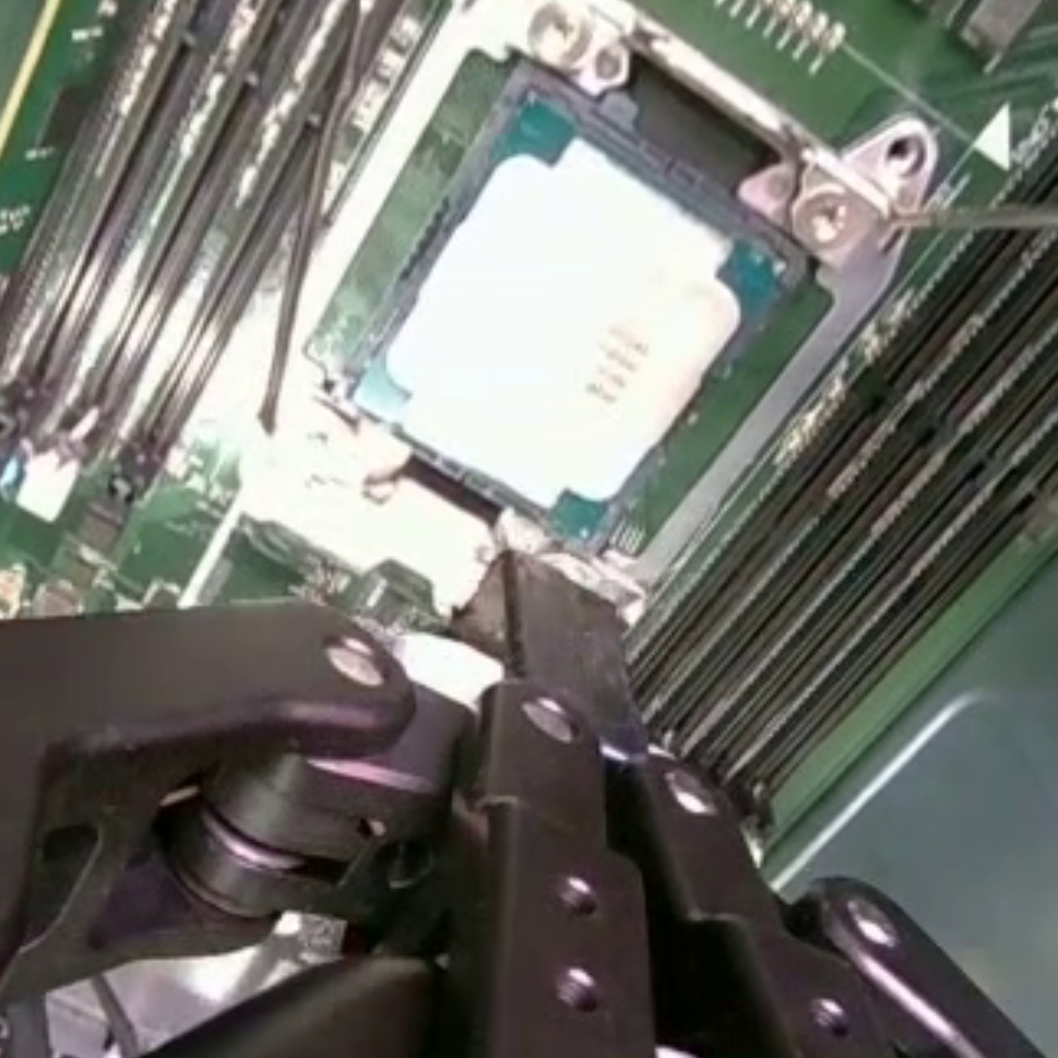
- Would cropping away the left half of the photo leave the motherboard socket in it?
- Yes.
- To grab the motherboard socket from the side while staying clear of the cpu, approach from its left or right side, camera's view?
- Right.
